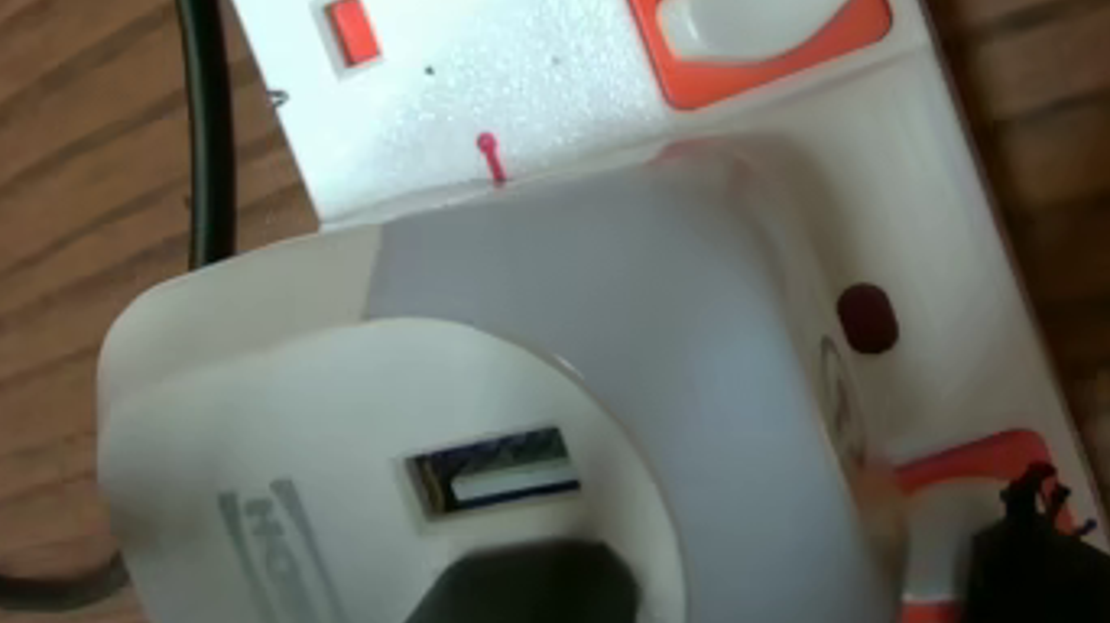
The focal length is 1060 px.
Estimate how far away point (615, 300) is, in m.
0.073
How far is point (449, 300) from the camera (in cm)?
7.6
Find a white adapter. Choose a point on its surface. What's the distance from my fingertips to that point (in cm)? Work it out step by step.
Where the fingertips would meet: at (462, 566), depth ≈ 9.5 cm
White adapter: at (527, 365), depth ≈ 7.3 cm
Ahead = object depth − fingertip depth = 7.3 − 9.5 = -2.2 cm
Right of the fingertips ≈ 0.5 cm
Down from the fingertips ≈ -2.2 cm
Straight-line distance = √(ahead² + right² + down²) = √((-2.2)² + 0.5² + (-2.2)²) = 3.2 cm
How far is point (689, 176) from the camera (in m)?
0.080
